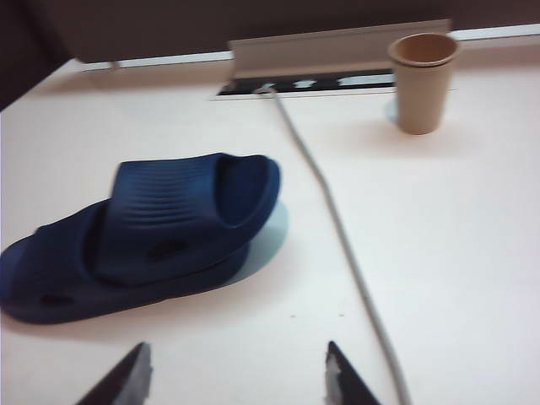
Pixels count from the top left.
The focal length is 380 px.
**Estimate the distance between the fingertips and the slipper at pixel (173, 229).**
The slipper at pixel (173, 229) sits 24.0 cm from the gripper's fingertips.

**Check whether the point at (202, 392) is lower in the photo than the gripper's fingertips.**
Yes.

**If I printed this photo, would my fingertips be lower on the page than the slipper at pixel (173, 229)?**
Yes.

